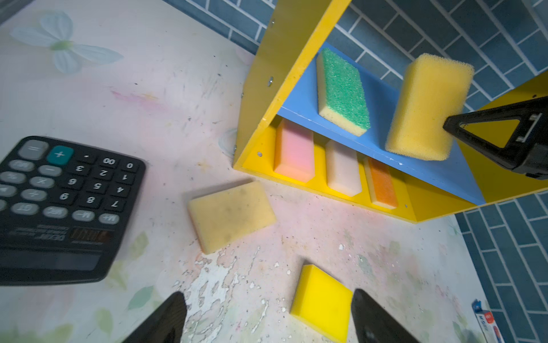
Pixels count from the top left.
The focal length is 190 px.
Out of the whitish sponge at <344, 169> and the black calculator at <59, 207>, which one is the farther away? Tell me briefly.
The whitish sponge.
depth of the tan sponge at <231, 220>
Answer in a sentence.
I'd say 27.3 cm.
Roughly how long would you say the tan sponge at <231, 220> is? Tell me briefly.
11.7 cm or so.
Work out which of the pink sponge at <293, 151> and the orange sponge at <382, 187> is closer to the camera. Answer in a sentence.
The pink sponge is closer to the camera.
